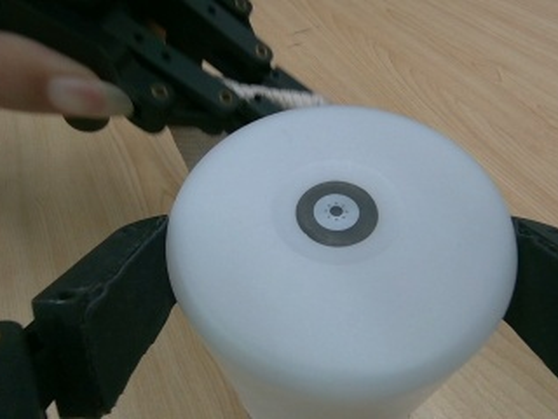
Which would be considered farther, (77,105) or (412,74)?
(412,74)

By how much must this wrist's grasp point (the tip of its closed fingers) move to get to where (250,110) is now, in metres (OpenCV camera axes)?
(-0.025, -0.043, 0.023)

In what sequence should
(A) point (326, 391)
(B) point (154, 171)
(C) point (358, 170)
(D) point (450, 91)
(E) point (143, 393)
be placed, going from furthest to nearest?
(D) point (450, 91) → (B) point (154, 171) → (E) point (143, 393) → (C) point (358, 170) → (A) point (326, 391)

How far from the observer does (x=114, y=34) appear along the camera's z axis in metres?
0.121

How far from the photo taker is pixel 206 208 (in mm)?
83

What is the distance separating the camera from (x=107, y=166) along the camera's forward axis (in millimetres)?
283

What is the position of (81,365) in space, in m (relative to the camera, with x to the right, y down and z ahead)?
(-0.032, 0.025, 0.062)

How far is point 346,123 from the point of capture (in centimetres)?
9.4

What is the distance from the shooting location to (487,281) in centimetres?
6.7

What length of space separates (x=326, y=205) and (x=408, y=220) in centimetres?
1.7

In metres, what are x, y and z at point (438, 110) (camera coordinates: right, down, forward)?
(0.125, -0.077, 0.290)

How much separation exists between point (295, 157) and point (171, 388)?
0.147m

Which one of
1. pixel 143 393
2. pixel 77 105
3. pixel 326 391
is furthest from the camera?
pixel 143 393

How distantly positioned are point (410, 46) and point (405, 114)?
0.102 m

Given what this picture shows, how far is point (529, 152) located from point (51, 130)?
365mm

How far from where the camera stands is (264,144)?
92mm

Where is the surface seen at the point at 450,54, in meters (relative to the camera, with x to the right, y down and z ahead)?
(0.156, -0.141, 0.335)

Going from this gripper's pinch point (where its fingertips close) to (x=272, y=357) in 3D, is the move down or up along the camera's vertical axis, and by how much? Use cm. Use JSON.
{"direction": "down", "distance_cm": 1.7}

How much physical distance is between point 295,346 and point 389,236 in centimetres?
2.8

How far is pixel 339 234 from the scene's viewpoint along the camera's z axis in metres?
0.076

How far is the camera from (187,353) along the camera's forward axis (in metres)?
0.193

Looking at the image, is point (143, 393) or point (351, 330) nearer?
point (351, 330)

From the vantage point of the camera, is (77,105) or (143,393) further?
(143,393)

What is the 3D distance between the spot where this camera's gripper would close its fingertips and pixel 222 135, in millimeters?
64

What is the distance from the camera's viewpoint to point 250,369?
0.218ft

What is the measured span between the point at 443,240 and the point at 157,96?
0.324 feet

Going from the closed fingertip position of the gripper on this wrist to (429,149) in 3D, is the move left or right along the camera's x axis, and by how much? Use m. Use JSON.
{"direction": "right", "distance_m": 0.020}
